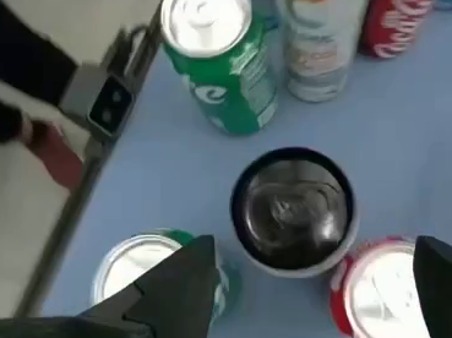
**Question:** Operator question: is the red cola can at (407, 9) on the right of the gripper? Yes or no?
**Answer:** Yes

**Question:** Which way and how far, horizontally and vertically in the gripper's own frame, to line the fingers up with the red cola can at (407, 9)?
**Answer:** Move 3.1 inches right and 3.0 inches up.

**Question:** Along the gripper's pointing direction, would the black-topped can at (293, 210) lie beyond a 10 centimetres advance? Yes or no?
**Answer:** No

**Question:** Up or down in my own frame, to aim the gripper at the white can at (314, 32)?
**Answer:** You'd move up.

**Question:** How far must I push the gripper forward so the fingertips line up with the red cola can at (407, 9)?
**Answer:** 8.4 inches ahead.

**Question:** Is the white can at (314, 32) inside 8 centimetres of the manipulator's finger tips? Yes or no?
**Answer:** No

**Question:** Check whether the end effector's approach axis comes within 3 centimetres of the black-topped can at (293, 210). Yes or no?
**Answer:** Yes

